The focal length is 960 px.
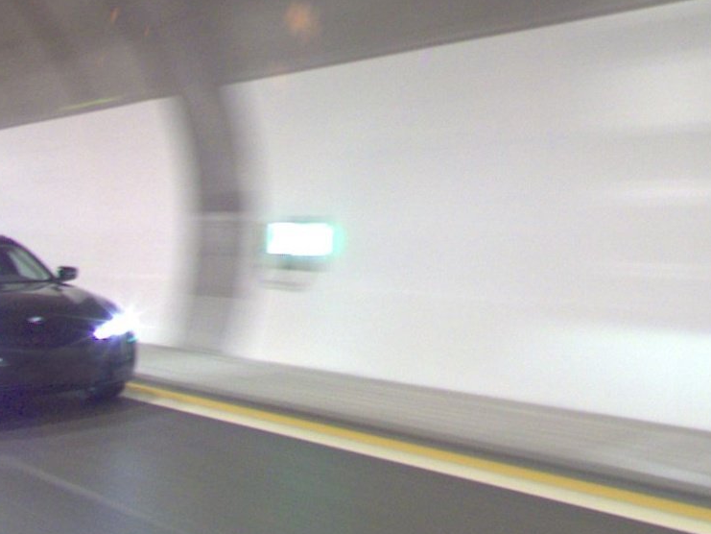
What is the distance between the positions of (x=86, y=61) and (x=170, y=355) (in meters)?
4.18

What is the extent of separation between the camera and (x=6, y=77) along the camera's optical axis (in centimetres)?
1546

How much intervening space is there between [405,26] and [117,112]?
232 inches

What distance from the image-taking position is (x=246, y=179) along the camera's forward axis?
37.6 feet

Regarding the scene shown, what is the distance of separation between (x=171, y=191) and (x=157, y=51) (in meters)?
1.76

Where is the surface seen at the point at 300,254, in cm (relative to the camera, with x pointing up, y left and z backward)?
(13, 53, -1043)

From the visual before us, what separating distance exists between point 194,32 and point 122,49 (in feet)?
5.52

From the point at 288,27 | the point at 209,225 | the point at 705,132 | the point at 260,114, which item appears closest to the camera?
the point at 705,132

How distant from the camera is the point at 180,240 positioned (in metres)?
12.7

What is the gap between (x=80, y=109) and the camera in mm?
14162

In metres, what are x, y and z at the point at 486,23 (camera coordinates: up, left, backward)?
(1.98, -1.09, -7.91)

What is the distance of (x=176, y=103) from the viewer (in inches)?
478

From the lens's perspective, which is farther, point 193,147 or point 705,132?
point 193,147

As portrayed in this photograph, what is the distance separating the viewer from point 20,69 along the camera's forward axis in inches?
591

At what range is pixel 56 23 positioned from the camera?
43.7 feet

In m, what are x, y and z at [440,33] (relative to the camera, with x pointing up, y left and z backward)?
(1.98, -0.74, -8.33)

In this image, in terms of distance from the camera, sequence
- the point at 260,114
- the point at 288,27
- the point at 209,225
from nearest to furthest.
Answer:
the point at 288,27 < the point at 260,114 < the point at 209,225

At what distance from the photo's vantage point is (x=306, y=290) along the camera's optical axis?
1042cm

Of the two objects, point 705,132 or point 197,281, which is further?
point 197,281

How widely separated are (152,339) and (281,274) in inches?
107

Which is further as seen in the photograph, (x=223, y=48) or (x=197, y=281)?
(x=197, y=281)

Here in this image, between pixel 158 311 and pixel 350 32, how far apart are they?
5054mm

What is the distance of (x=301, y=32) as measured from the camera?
977cm
